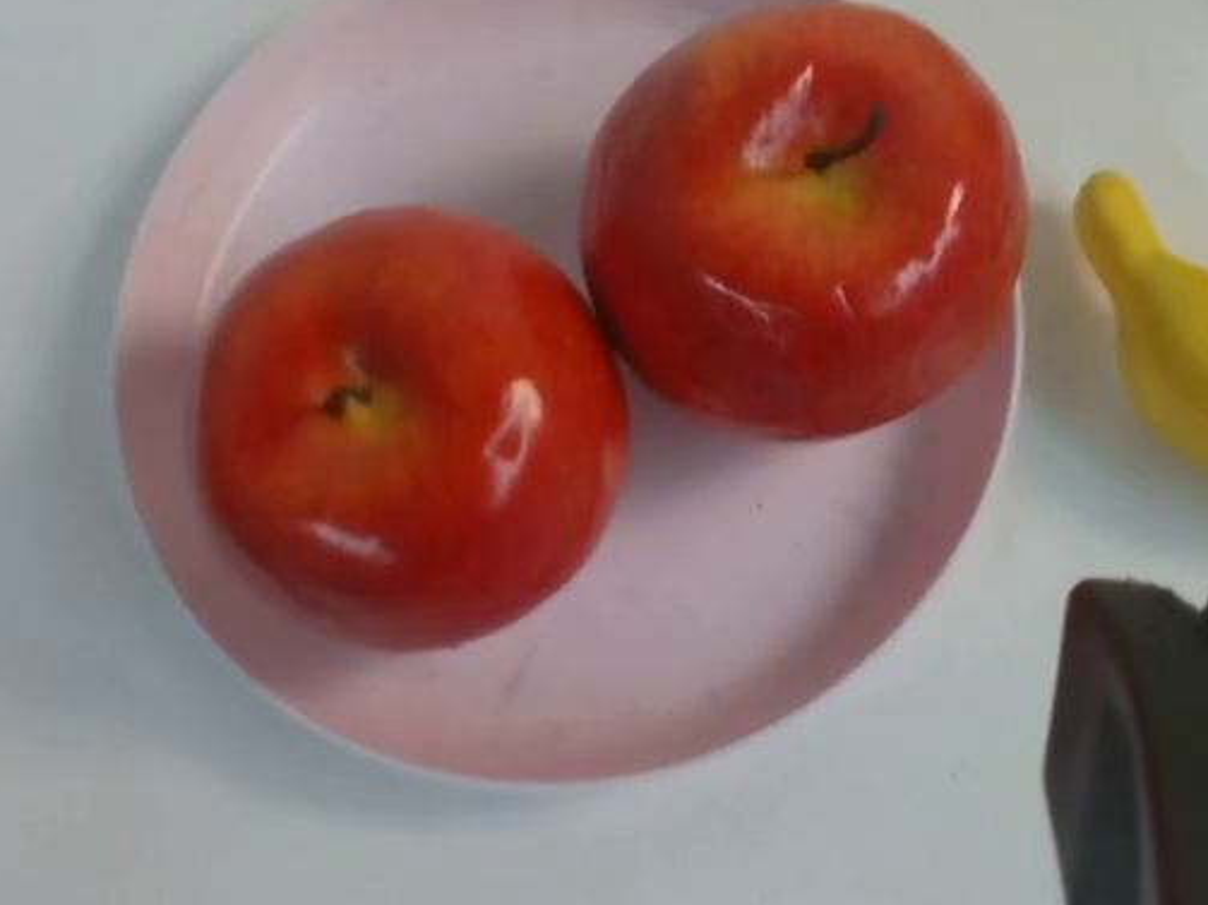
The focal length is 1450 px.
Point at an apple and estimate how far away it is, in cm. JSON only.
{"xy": [411, 406], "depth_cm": 24.0}
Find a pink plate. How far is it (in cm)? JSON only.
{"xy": [755, 567], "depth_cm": 30.1}
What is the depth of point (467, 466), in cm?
23.8
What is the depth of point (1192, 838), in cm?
7.5
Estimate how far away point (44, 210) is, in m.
0.346
